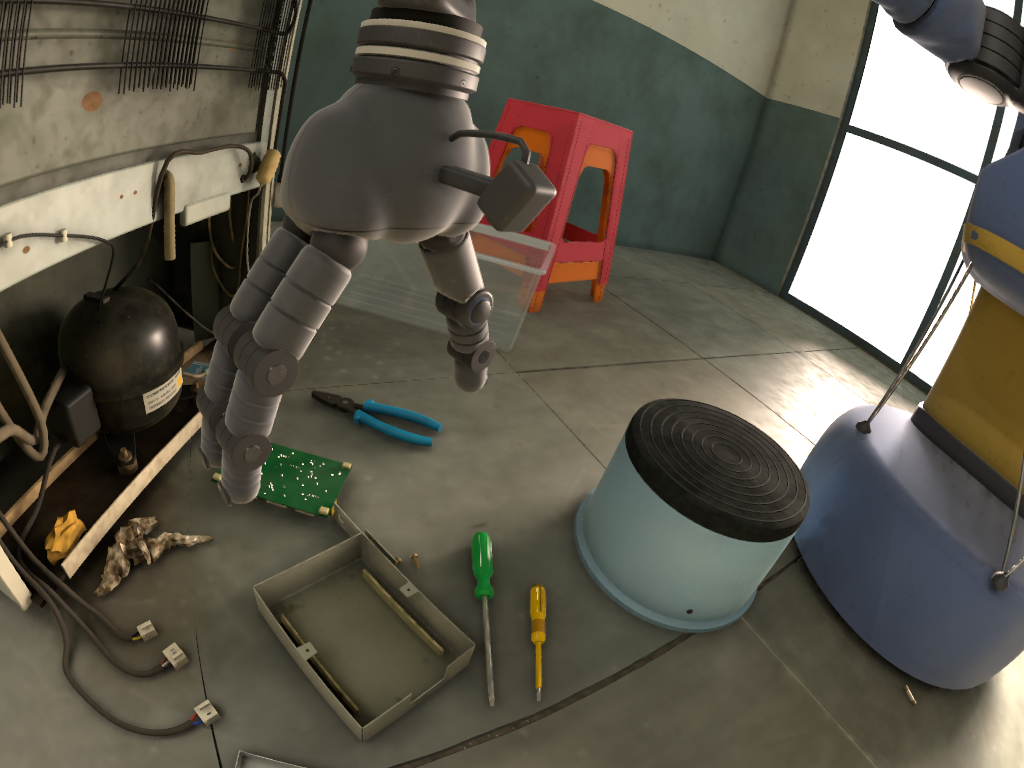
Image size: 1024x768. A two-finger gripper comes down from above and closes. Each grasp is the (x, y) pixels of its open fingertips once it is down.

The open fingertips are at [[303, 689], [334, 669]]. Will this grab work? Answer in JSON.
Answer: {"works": true}

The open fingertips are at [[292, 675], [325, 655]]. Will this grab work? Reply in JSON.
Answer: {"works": true}

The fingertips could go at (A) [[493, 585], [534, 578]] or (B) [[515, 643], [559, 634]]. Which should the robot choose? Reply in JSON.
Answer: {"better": "B", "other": "misses"}

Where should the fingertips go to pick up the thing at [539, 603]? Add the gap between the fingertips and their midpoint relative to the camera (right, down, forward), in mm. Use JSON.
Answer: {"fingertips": [[519, 639], [552, 643]], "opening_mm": 35, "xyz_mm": [24, 260, 454]}

